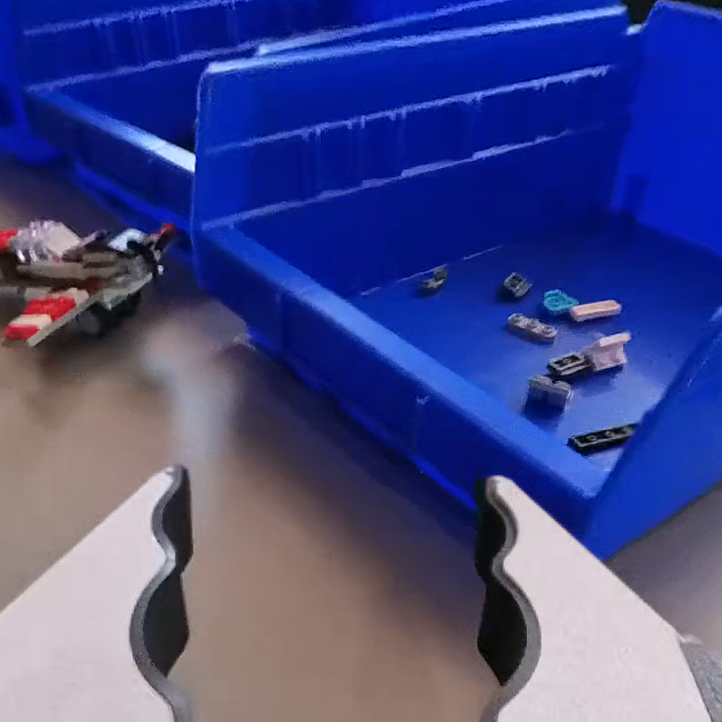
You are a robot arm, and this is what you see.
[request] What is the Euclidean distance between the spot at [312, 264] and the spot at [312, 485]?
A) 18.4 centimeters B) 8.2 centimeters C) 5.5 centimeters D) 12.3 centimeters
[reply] D
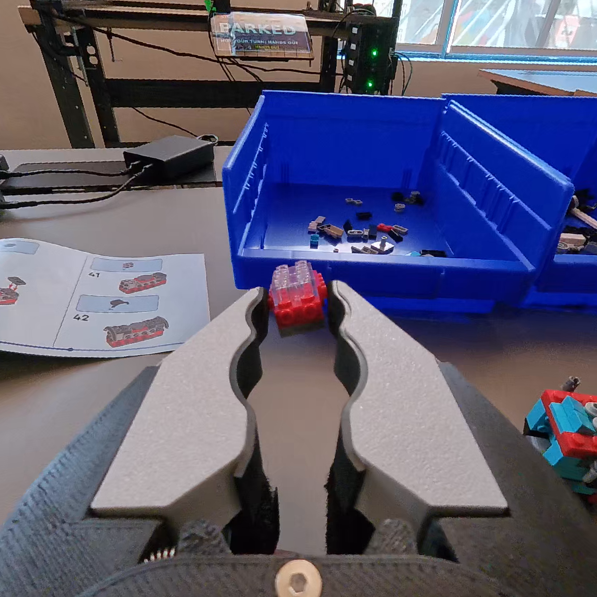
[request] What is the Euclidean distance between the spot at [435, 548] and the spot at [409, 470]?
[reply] 1.3 centimeters.
